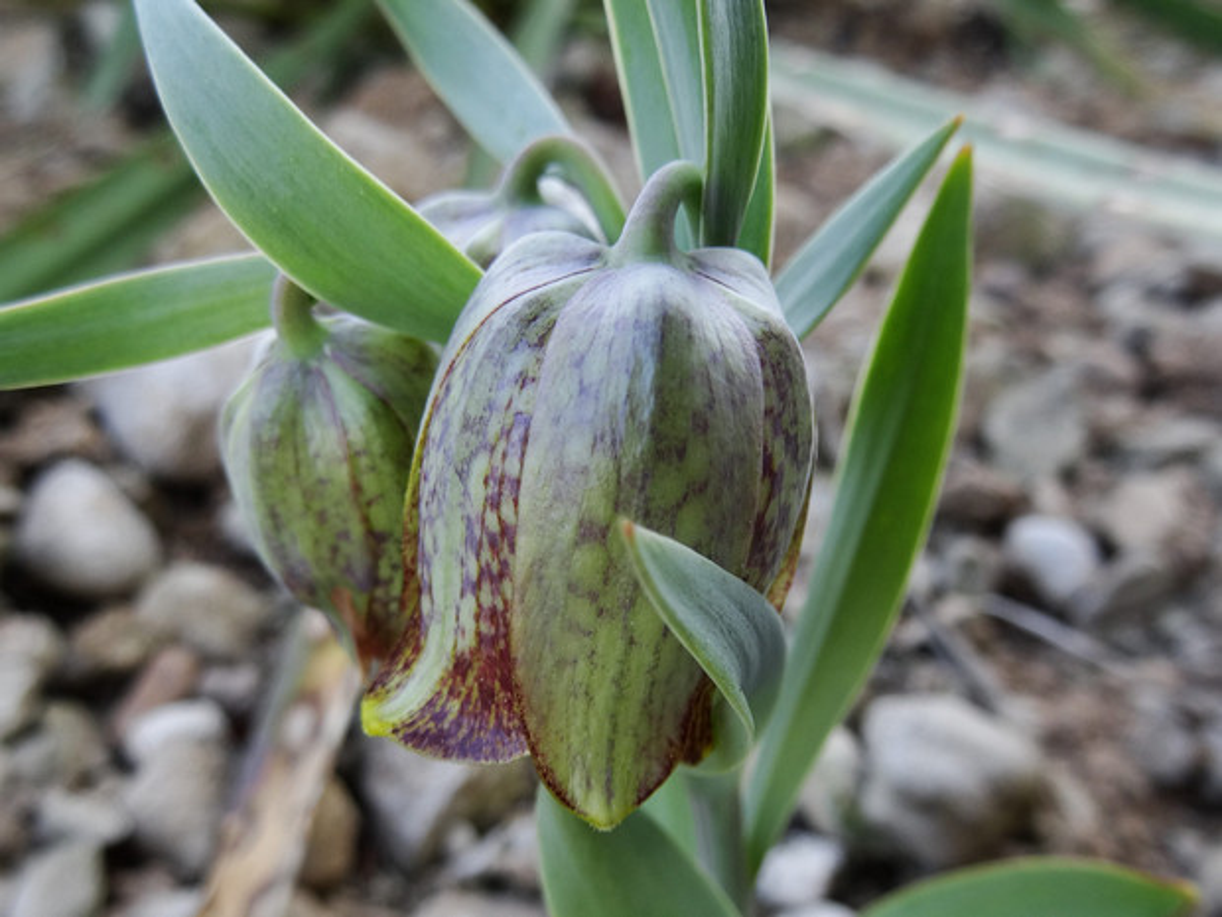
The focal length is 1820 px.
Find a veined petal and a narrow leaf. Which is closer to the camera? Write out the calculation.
Veined petal: pixel (657, 470), depth ≈ 9.4 cm
Narrow leaf: pixel (872, 505), depth ≈ 12.7 cm
Compare the depths: 9.4 < 12.7
Closer to the camera: veined petal
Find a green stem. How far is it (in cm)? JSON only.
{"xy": [570, 172], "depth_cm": 11.5}
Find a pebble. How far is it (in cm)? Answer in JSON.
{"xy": [945, 779], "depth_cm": 17.2}
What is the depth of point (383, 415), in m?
0.112
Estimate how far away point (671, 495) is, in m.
0.095
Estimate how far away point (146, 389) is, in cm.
22.5
